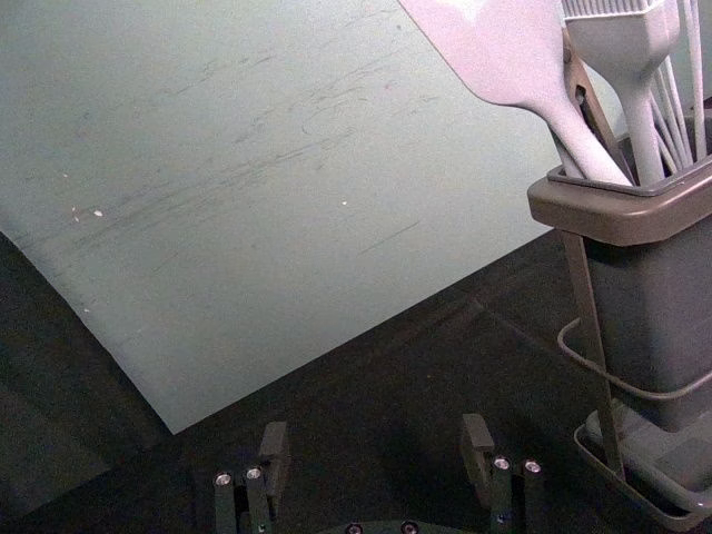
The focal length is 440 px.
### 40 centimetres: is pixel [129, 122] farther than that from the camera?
Yes

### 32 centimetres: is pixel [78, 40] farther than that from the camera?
Yes

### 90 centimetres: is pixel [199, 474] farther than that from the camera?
No

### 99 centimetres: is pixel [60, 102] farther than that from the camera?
No

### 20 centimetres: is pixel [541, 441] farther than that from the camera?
Yes

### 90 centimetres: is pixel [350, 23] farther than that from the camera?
No

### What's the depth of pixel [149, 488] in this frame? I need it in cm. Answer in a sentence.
It's roughly 46.8 centimetres from the lens.

